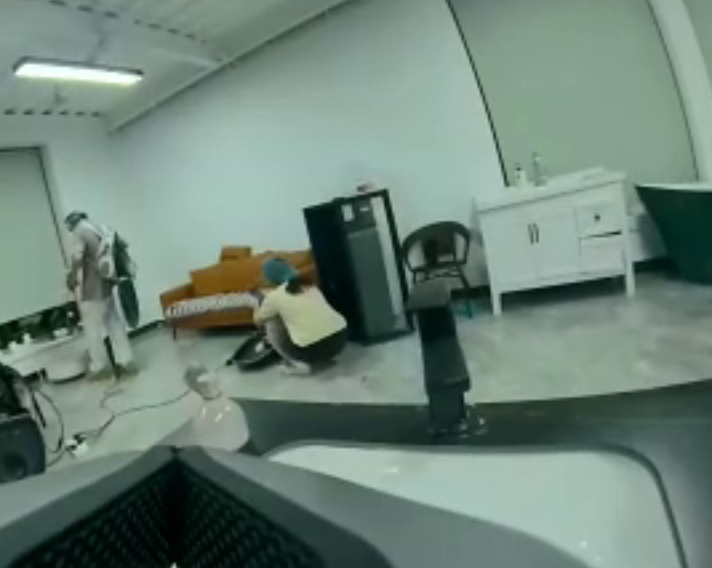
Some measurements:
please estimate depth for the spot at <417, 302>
0.46 m
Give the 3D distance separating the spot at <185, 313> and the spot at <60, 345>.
1.37 m
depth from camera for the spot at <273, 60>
3.48 m
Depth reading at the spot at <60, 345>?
3.26 m
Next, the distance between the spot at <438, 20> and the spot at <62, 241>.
4.40 m
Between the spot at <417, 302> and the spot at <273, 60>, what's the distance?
3.77 m
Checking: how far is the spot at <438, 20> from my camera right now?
3.04 m
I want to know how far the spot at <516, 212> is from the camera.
2.82 m
